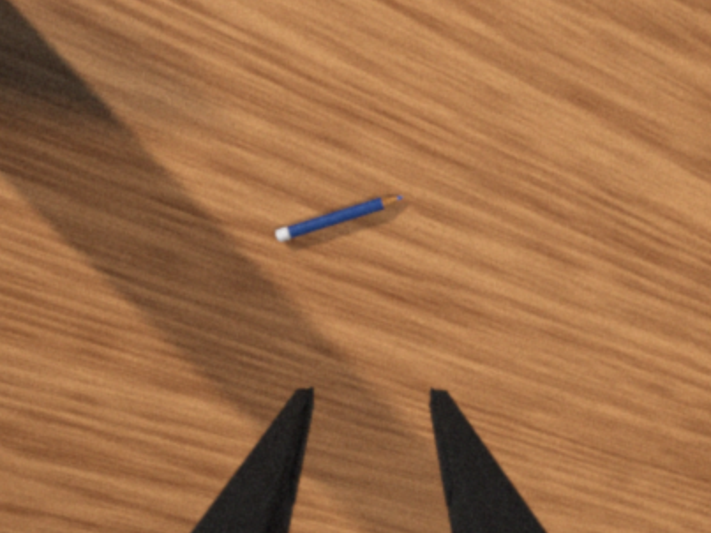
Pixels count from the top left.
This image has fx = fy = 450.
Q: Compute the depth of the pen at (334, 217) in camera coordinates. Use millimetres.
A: Roughly 292 mm.
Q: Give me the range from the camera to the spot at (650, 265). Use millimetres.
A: Roughly 318 mm.
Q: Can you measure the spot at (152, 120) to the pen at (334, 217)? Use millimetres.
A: Roughly 124 mm.
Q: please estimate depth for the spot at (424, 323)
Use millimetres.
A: Roughly 332 mm.
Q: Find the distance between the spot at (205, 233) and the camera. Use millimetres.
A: Roughly 302 mm.
